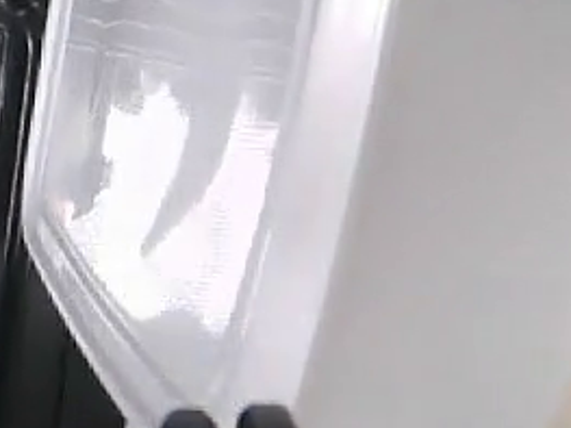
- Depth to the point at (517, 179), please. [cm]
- about 17.2 cm
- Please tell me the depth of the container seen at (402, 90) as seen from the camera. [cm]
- about 15.2 cm
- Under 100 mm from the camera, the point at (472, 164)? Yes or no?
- no
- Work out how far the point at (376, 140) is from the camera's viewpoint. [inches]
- about 5.9 in
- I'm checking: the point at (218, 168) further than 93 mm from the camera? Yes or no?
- yes
